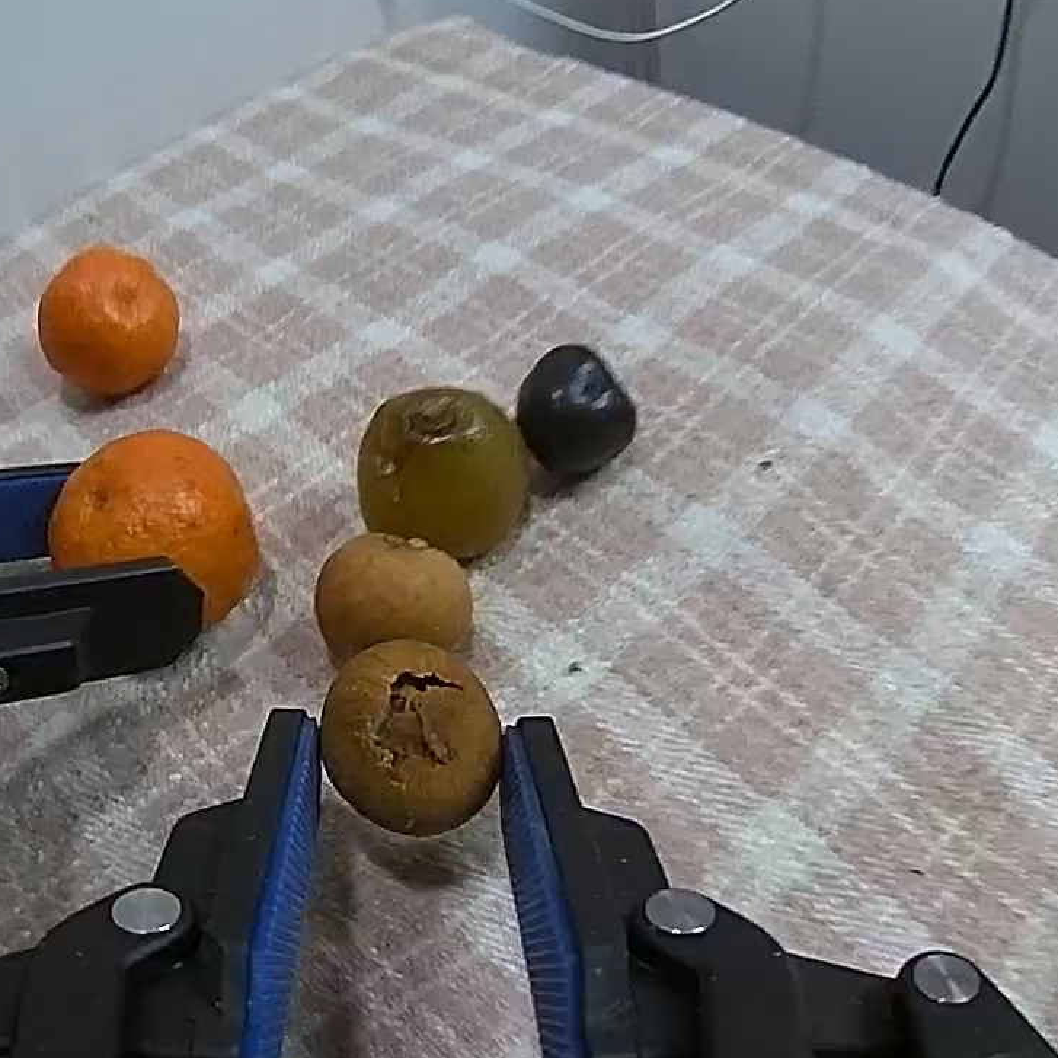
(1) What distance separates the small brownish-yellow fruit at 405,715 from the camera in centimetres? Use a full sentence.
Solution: The small brownish-yellow fruit at 405,715 is at a depth of 12cm.
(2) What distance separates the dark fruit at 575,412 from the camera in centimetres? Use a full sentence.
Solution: From the viewpoint of this photo, the dark fruit at 575,412 is 17cm away.
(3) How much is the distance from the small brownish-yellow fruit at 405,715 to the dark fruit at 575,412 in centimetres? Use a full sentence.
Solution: From the small brownish-yellow fruit at 405,715 to the dark fruit at 575,412 it is 8cm.
